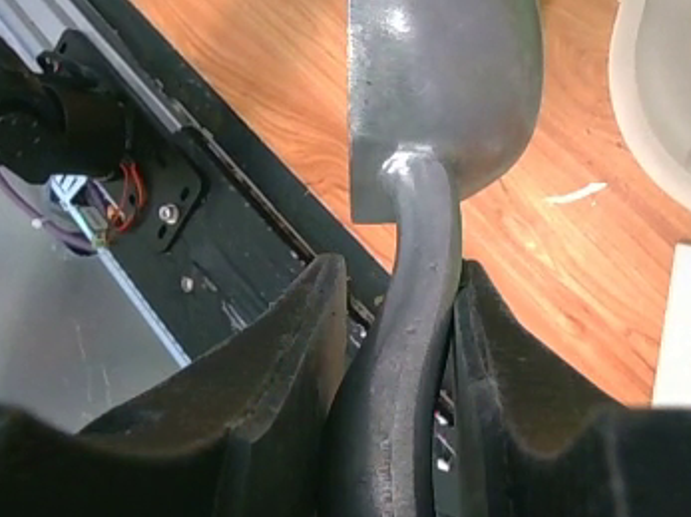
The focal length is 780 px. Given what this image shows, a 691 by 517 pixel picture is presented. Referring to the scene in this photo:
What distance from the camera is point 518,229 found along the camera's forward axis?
1.361ft

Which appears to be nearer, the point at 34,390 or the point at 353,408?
the point at 353,408

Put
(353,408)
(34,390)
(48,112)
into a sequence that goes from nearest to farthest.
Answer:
(353,408)
(48,112)
(34,390)

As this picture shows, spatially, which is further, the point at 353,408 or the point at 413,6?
the point at 413,6

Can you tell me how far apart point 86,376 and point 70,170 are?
0.176 m

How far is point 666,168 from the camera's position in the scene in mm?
286

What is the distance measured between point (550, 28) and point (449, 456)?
0.248 meters

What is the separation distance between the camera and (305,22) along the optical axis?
49.3 centimetres

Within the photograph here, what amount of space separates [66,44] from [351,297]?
12.91 inches

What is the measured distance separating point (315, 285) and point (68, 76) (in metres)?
0.508

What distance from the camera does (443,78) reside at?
0.138 m

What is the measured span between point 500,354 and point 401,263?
0.038 metres

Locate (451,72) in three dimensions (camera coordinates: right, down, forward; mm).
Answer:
(19, -34, 139)

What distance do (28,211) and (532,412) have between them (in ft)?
2.139

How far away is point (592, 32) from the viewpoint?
0.382 meters

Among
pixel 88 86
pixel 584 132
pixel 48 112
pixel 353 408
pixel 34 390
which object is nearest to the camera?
pixel 353 408

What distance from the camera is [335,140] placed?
1.591ft

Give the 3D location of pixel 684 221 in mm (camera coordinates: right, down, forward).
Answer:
(165, -17, 363)

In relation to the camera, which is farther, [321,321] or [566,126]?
[566,126]

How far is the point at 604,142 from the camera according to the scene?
0.383 m

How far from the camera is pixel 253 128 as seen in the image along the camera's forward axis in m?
0.524

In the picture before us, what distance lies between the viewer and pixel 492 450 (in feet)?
0.220

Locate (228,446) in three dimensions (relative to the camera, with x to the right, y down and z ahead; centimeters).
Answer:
(-1.0, 1.5, 6.8)
